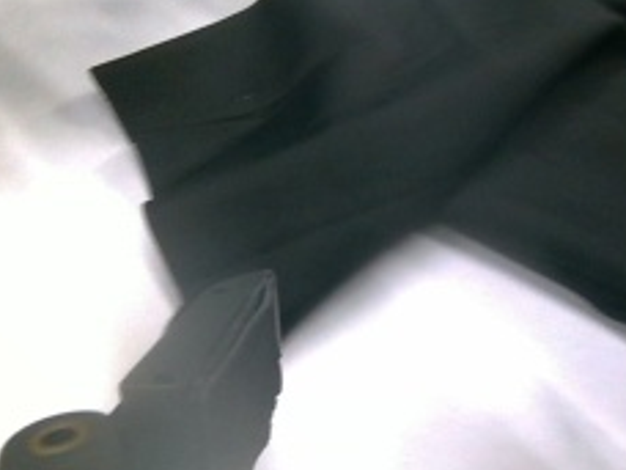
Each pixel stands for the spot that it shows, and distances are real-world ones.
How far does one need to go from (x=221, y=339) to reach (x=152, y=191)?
10.8 cm

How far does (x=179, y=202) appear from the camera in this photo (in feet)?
0.550

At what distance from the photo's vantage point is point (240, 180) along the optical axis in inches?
6.49

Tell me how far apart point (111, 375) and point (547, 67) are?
5.50 inches

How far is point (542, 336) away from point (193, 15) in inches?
6.91

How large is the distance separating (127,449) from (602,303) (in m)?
0.113

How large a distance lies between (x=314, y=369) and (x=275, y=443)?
1.9 centimetres

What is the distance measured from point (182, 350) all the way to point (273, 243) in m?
0.078

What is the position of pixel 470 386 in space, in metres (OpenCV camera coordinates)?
(0.036, 0.035, 0.131)

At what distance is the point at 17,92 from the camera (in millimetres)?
223

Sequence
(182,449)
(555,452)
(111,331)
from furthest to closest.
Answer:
1. (111,331)
2. (555,452)
3. (182,449)

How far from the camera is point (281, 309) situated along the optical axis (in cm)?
14.8

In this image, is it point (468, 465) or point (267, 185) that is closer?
point (468, 465)

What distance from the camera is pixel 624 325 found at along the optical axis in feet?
0.433

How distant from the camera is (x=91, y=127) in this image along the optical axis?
0.206m

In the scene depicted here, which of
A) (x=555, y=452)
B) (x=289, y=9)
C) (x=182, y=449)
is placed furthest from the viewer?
(x=289, y=9)

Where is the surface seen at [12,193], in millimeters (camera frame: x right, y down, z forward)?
(-87, -11, 193)

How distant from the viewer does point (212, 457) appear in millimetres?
68

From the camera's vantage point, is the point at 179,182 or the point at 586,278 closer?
the point at 586,278

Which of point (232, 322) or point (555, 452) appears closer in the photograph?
point (232, 322)

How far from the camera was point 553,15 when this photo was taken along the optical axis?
17.4 cm

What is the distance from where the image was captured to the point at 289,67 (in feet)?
0.630

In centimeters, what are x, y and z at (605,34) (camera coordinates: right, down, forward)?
(8.7, -6.0, 16.9)
